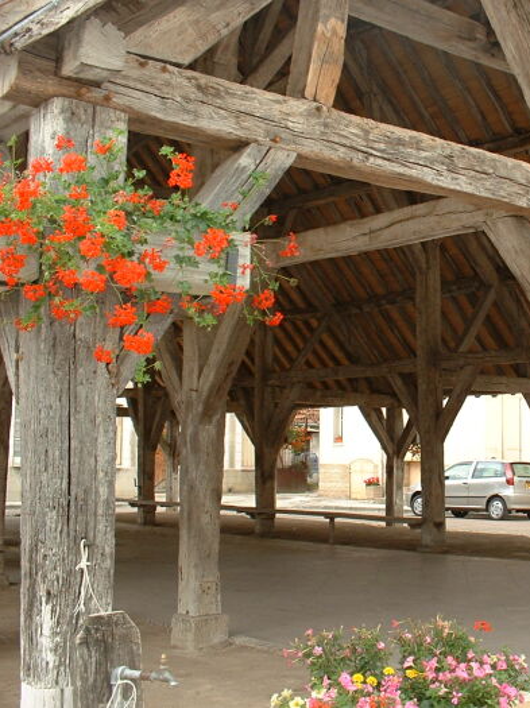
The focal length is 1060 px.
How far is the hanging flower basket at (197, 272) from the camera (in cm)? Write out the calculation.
Edges: (152, 275), (251, 270)
Physical size: about 33.9 cm
Size in pixels = sqrt((251 - 152)^2 + (275 - 270)^2) = 99 px
Depth = focal length * physical size / size in pixels = 1060 * 33.9 / 99 = 363.0 cm
